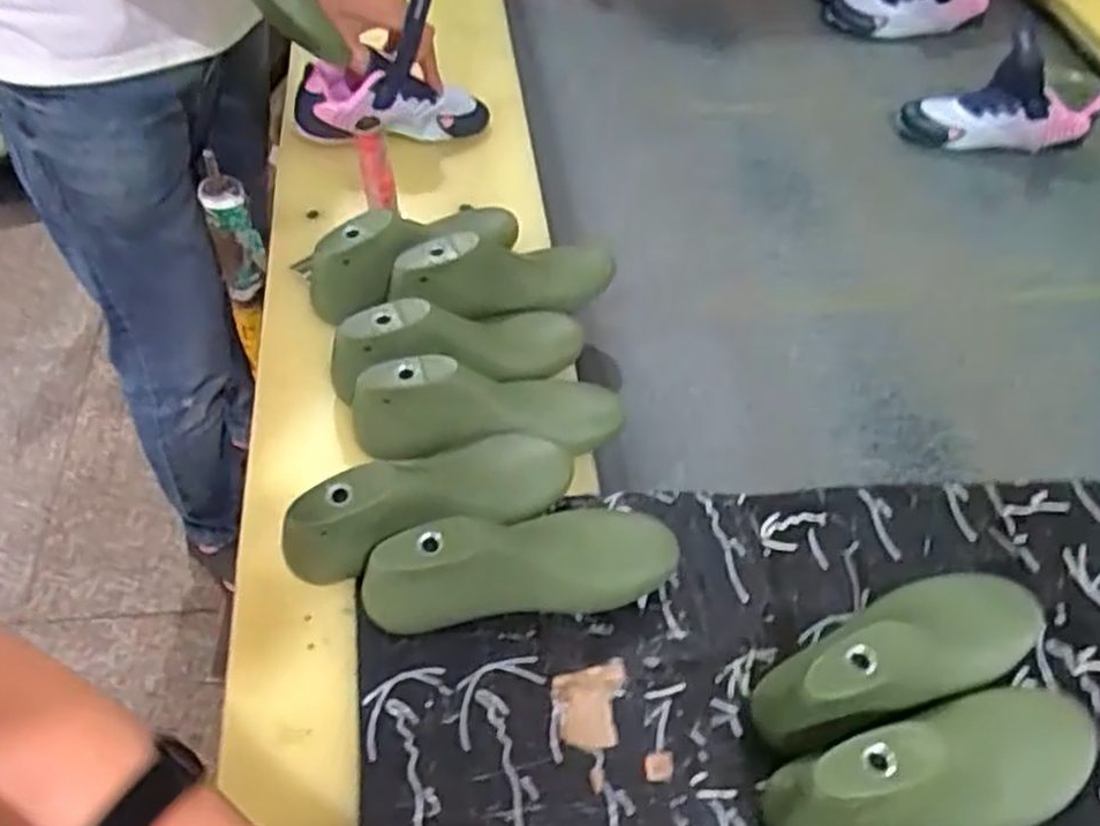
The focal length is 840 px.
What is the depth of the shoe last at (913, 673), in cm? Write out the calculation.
Opposite edges: (748, 708), (1039, 602)
Physical size ≈ 19.1 cm
Size in pixels = √((1039 − 748)² + (708 − 602)²) = 310 px
Distance from the camera = focal length × physical size / size in pixels = 840 × 19.1 / 310 = 51.8 cm
